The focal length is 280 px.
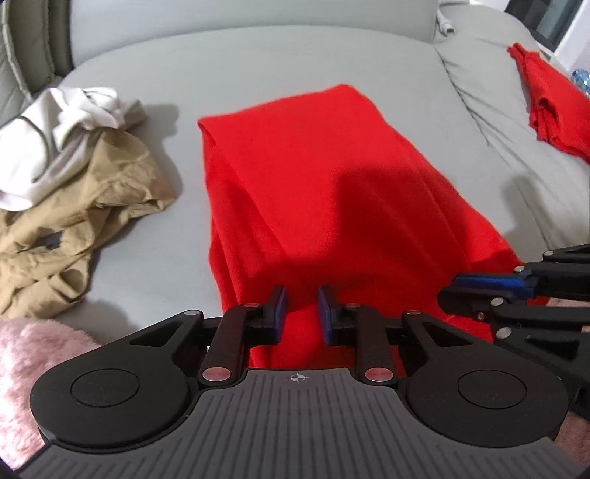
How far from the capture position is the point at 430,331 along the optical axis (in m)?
0.081

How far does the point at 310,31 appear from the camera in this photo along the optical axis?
16.98 inches

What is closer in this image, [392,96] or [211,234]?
[211,234]

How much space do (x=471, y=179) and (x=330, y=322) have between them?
27.4 cm

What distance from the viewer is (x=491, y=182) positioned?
0.279m

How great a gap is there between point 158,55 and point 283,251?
1.507 feet

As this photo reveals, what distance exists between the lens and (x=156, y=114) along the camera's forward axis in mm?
291

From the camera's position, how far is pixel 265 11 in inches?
17.00

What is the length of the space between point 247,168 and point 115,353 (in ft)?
0.523

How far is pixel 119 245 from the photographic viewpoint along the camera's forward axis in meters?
0.186

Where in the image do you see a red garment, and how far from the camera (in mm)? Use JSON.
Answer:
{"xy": [313, 177], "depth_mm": 194}

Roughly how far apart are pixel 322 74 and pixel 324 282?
1.034 feet

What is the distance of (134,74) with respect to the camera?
1.136 ft

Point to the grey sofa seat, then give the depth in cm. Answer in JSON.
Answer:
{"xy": [258, 66], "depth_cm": 35.3}

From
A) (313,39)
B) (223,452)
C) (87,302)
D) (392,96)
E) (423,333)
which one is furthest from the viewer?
(313,39)

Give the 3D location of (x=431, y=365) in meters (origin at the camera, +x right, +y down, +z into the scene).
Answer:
(0.034, 0.035, 0.059)

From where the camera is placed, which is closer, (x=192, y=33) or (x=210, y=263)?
(x=210, y=263)

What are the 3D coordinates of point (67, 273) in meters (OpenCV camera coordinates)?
(-0.182, 0.035, 0.155)

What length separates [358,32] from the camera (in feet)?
1.459
